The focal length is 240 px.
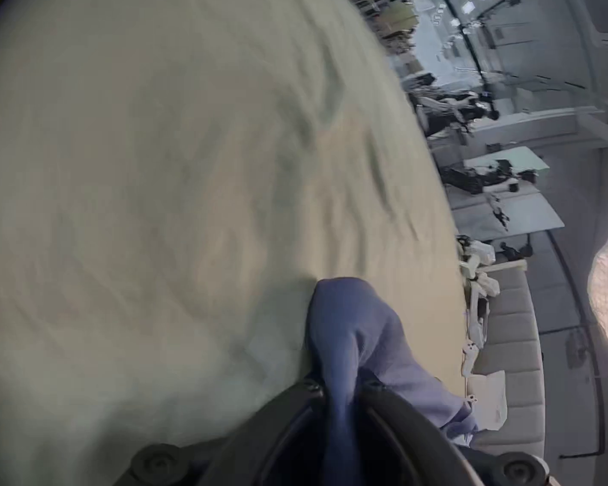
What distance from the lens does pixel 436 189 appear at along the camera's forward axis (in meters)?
0.69

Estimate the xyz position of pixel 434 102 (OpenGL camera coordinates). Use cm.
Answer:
(192.3, 228.2, -305.0)

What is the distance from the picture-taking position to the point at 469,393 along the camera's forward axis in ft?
2.06

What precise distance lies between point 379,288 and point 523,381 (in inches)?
43.35

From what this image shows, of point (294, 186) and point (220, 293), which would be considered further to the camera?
point (294, 186)

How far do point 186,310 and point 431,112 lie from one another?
4328 millimetres

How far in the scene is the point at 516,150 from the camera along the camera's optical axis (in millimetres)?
3066

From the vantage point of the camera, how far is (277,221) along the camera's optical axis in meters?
0.11

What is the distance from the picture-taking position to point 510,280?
3.240 ft

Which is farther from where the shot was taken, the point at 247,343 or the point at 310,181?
the point at 310,181

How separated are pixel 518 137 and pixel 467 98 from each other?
2843 millimetres

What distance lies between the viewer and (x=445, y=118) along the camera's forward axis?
312.6 centimetres

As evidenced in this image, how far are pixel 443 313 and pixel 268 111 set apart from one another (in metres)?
0.44

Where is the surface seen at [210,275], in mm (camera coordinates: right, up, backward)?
(-31, -10, -77)

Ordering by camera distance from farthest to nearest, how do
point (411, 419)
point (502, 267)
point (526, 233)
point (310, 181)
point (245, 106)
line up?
point (526, 233) → point (502, 267) → point (310, 181) → point (245, 106) → point (411, 419)

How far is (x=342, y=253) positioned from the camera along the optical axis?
14.6 centimetres

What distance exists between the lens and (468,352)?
1.915ft

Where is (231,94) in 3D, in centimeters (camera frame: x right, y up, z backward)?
(-3.7, 7.1, -10.2)

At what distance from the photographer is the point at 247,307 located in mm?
85

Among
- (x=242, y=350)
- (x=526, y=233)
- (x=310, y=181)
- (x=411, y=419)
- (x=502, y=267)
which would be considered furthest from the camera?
(x=526, y=233)

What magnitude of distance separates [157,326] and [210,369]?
22 mm

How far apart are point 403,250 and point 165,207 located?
0.23 m

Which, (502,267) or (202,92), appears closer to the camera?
(202,92)
